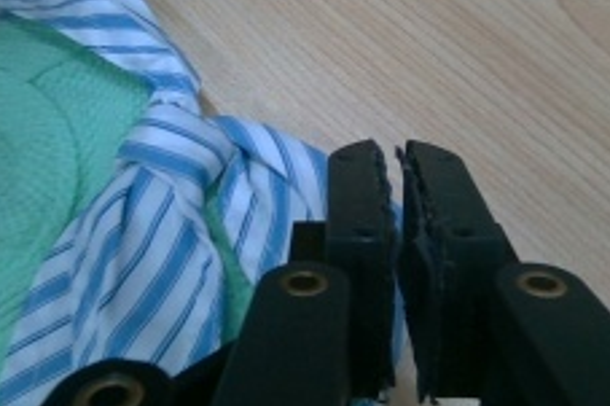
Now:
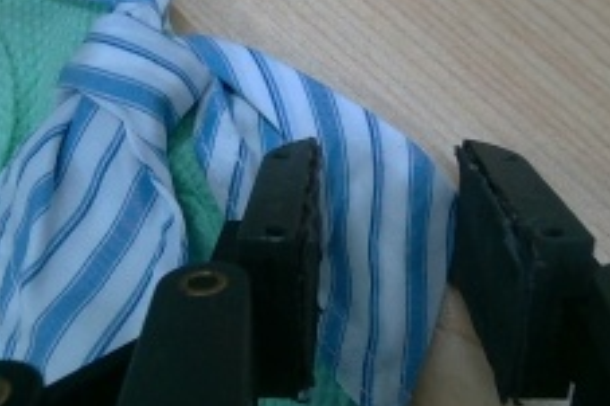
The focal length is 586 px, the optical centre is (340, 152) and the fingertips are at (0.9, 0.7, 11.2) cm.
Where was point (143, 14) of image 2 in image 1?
[187, 104]
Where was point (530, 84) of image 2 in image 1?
[479, 156]
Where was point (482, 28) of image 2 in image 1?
[441, 112]
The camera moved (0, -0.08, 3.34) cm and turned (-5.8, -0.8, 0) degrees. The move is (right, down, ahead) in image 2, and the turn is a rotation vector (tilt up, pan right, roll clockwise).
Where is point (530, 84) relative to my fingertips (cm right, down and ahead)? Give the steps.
Same point in image 1: (479, 156)
Lens distortion: small
With the camera's turn undone = (479, 156) rotated by (5.8, 0.8, 0) degrees = (488, 96)
Parallax in x = 488 − 530 = -42 px
Pixels from centre = 488 − 340 = 148 px
Depth = (focal length × move right − pixels from centre × move ahead) ÷ parallax = (586 × 0 − 148 × 3.34) ÷ (-42) = (0 − 494.32) ÷ (-42) = -494.32 ÷ (-42) = 11.8 cm
Right of the camera = (x − centre x) × depth ÷ focal length = (530 − 340) × 11.8 ÷ 586 = 3.8 cm
Down from the camera = (y − centre y) × depth ÷ focal length = (84 − 152) × 11.8 ÷ 586 = -1.4 cm
From the fingertips = (right, down, depth) − fingertips = (3.8, -1.4, 11.8) − (0.9, 0.7, 11.2) = (2.9, -2.1, 0.6) cm
If I closed now, would that point be between the fingertips? maybe
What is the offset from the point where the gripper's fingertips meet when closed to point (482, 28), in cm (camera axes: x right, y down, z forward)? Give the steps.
Same point in image 1: (441, 112)
Lens distortion: small
With the camera's turn undone = (441, 112) rotated by (5.8, 0.8, 0) degrees = (451, 52)
Parallax in x = 451 − 482 = -31 px
Pixels from centre = 451 − 340 = 111 px
Depth = (focal length × move right − pixels from centre × move ahead) ÷ parallax = (586 × 0 − 111 × 3.34) ÷ (-31) = (0 − 370.74) ÷ (-31) = -370.74 ÷ (-31) = 12.0 cm
Right of the camera = (x − centre x) × depth ÷ focal length = (482 − 340) × 12.0 ÷ 586 = 2.9 cm
Down from the camera = (y − centre y) × depth ÷ focal length = (28 − 152) × 12.0 ÷ 586 = -2.5 cm
From the fingertips = (right, down, depth) − fingertips = (2.9, -2.5, 12.0) − (0.9, 0.7, 11.2) = (2.0, -3.2, 0.8) cm
If I closed now, would that point be between the fingertips? no
